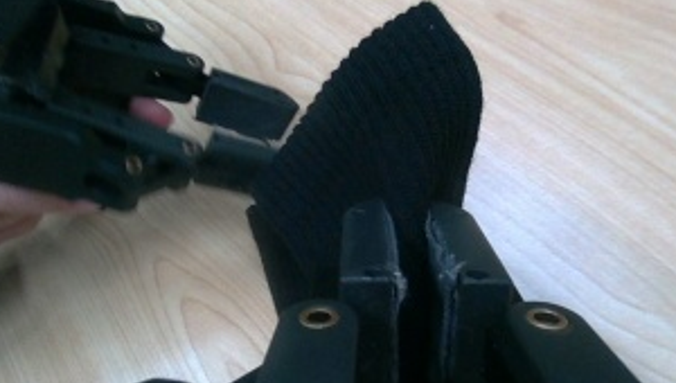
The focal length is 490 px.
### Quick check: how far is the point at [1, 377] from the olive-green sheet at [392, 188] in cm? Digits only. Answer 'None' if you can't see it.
None

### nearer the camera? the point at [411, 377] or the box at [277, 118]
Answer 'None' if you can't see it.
None

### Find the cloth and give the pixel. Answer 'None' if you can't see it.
[386, 109]

